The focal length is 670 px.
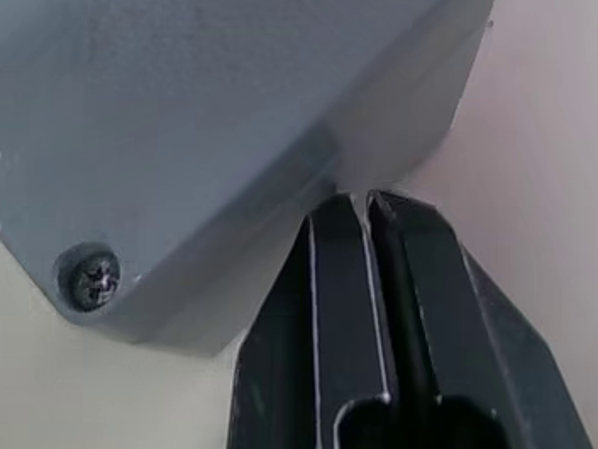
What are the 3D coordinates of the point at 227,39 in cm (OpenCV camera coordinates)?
(-0.9, -2.3, 8.1)

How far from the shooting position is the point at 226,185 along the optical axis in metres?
0.076

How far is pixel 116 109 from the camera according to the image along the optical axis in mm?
80

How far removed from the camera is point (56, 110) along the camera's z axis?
0.081 meters

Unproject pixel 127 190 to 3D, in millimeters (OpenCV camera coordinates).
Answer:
(-20, -4, 77)

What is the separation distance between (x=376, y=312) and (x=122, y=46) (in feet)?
0.148

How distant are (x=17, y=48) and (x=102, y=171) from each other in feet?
0.069

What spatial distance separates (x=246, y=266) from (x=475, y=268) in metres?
0.031

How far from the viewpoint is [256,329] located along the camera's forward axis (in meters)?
0.081

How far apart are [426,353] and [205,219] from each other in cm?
2.8

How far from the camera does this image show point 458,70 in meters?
0.099

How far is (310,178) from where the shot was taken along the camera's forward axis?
88 millimetres

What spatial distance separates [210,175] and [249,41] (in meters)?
0.018

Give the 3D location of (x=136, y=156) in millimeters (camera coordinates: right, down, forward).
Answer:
(-19, -8, 78)

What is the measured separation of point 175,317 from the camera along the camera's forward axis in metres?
0.090

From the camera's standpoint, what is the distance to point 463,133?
0.398ft

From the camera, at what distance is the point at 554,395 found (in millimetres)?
64

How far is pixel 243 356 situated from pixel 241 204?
18 millimetres
